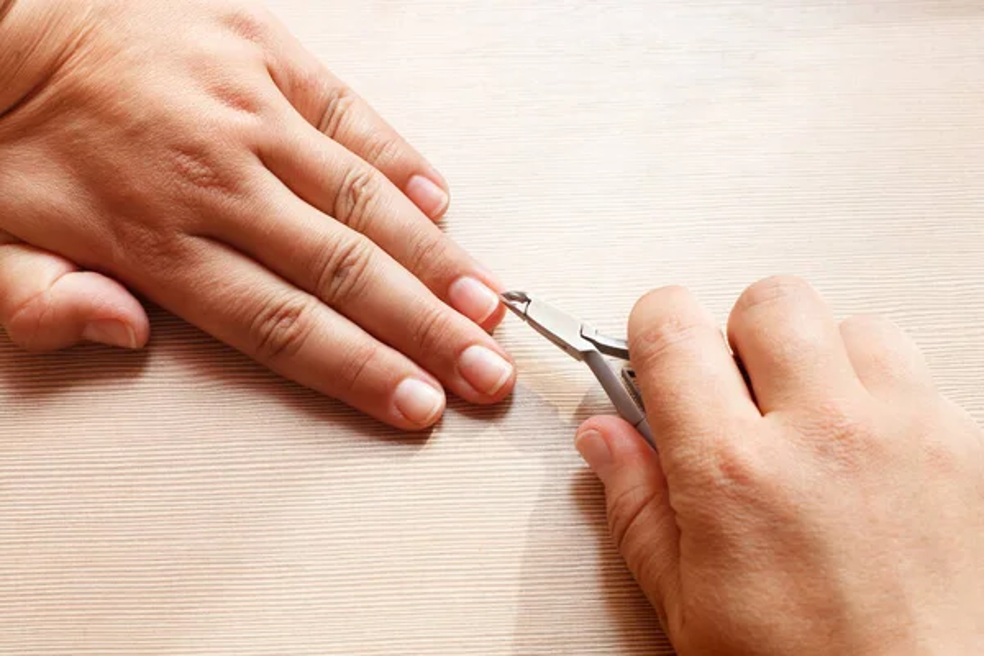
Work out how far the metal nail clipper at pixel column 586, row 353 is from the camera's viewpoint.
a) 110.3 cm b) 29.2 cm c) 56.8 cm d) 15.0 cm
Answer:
b
